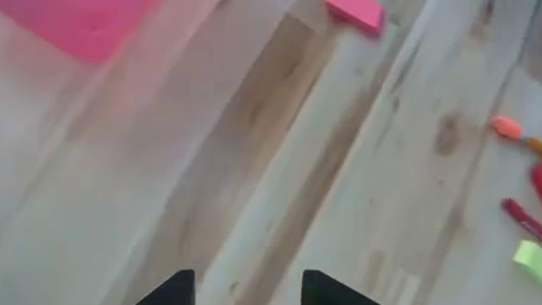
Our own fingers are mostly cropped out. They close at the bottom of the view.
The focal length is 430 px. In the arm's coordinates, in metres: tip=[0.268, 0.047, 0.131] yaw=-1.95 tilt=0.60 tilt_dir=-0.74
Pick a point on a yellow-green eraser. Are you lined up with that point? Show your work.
Yellow-green eraser: pixel (537, 262)
Spot straight below the gripper: (174, 302)
Error right in the image ≈ 0.270 m
Error up in the image ≈ 0.029 m
Image right, in the arm's axes = (cos(yaw), sin(yaw)) = (cos(-1.95), sin(-1.95)) = (-0.370, -0.929)
Image up, in the arm's axes = (-sin(yaw), cos(yaw)) = (0.929, -0.370)
Move = error right × image right + error up × image up = 0.270 × (-0.370, -0.929) + 0.029 × (0.929, -0.370) = (-0.073, -0.262) m
Target = tip + move = (0.268, 0.047) + (-0.073, -0.262) = (0.195, -0.215) m
Distance to move = √((-0.073)² + (-0.262)²) = 0.272 m
Lined up (within 0.02 m)? 0.272 ≥ 0.02, so no
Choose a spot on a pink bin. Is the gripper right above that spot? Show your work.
Pink bin: pixel (79, 11)
Spot straight below the gripper: (174, 302)
Error right in the image ≈ -0.065 m
Error up in the image ≈ 0.179 m
Image right, in the arm's axes = (cos(yaw), sin(yaw)) = (cos(-1.95), sin(-1.95)) = (-0.370, -0.929)
Image up, in the arm's axes = (-sin(yaw), cos(yaw)) = (0.929, -0.370)
Move = error right × image right + error up × image up = -0.065 × (-0.370, -0.929) + 0.179 × (0.929, -0.370) = (0.190, -0.006) m
Target = tip + move = (0.268, 0.047) + (0.190, -0.006) = (0.458, 0.041) m
Distance to move = √(0.190² + (-0.006)²) = 0.190 m
Lined up (within 0.02 m)? 0.190 ≥ 0.02, so no
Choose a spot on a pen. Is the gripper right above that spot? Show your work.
Pen: pixel (528, 222)
Spot straight below the gripper: (174, 302)
Error right in the image ≈ 0.268 m
Error up in the image ≈ 0.059 m
Image right, in the arm's axes = (cos(yaw), sin(yaw)) = (cos(-1.95), sin(-1.95)) = (-0.370, -0.929)
Image up, in the arm's axes = (-sin(yaw), cos(yaw)) = (0.929, -0.370)
Move = error right × image right + error up × image up = 0.268 × (-0.370, -0.929) + 0.059 × (0.929, -0.370) = (-0.044, -0.271) m
Target = tip + move = (0.268, 0.047) + (-0.044, -0.271) = (0.224, -0.224) m
Distance to move = √((-0.044)² + (-0.271)²) = 0.275 m
Lined up (within 0.02 m)? 0.275 ≥ 0.02, so no
